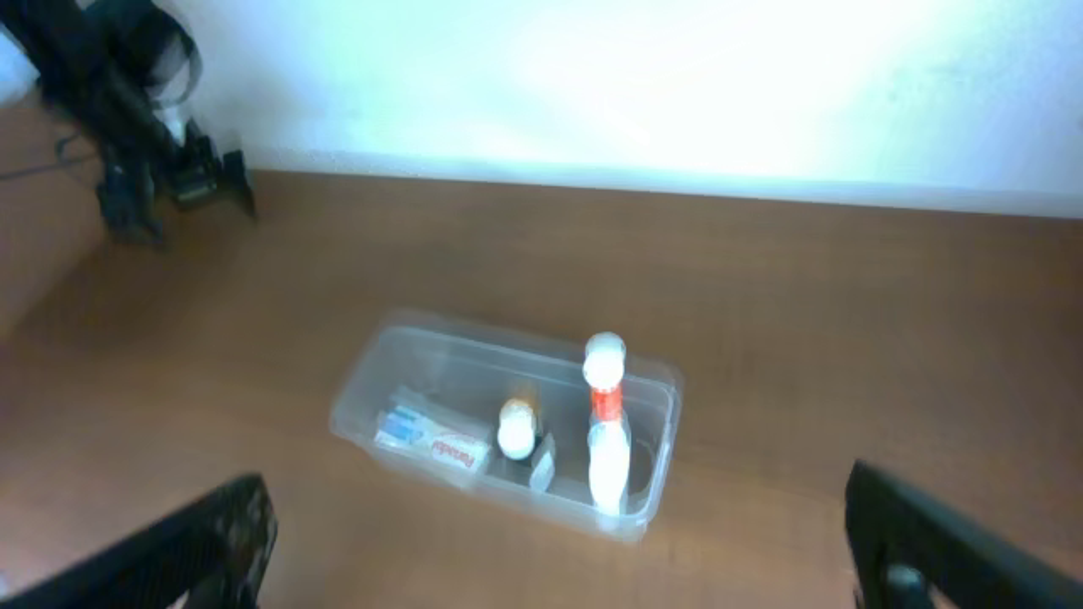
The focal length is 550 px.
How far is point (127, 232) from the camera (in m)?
0.540
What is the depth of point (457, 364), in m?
0.602
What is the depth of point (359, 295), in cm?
77.5
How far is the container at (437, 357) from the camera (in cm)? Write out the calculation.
Real span: about 32.4 cm
Opposite edges: (357, 363), (669, 461)
Span in pixels = sqrt((669 - 357)^2 + (461 - 363)^2) = 327 px
Depth = focal length * real span / span in pixels = 550 * 32.4 / 327 = 54.5 cm
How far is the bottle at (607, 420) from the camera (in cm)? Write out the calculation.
Real span: about 15.2 cm
Opposite edges: (604, 333), (612, 514)
Span in pixels = sqrt((612 - 604)^2 + (514 - 333)^2) = 181 px
Depth = focal length * real span / span in pixels = 550 * 15.2 / 181 = 46.2 cm
